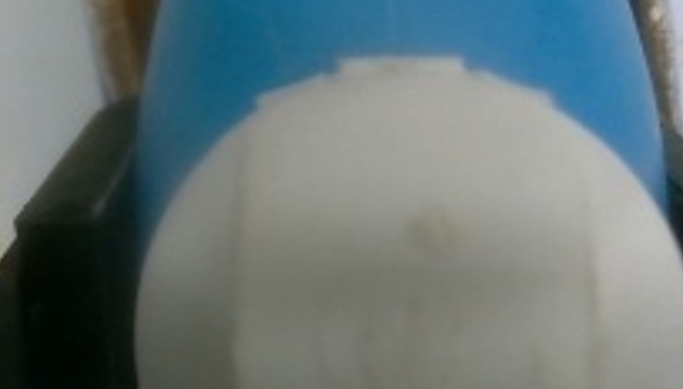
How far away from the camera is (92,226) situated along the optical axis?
72 mm

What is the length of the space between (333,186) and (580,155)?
0.071 ft

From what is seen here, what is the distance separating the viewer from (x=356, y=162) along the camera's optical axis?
61 mm

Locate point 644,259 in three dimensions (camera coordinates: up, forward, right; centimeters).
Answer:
(-0.5, 6.3, 2.5)

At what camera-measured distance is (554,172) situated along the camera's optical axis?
0.062 metres

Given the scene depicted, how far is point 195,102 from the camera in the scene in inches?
2.83

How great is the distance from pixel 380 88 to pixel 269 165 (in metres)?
0.012

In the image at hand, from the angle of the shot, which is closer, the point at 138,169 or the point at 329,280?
the point at 329,280

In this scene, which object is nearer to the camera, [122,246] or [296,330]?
[296,330]

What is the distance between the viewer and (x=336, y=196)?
0.196 feet

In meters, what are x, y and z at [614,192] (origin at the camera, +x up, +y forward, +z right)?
(0.000, 0.063, 0.023)

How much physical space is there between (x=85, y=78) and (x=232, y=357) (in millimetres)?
263

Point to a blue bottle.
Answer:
(400, 62)

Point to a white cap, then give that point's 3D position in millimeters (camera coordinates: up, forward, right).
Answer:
(416, 300), at (-8, 58, 6)

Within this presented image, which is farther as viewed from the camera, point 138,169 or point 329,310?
point 138,169

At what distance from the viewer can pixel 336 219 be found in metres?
0.059

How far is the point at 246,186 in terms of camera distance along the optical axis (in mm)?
61

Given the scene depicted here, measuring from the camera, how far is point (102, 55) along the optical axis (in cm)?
12.8
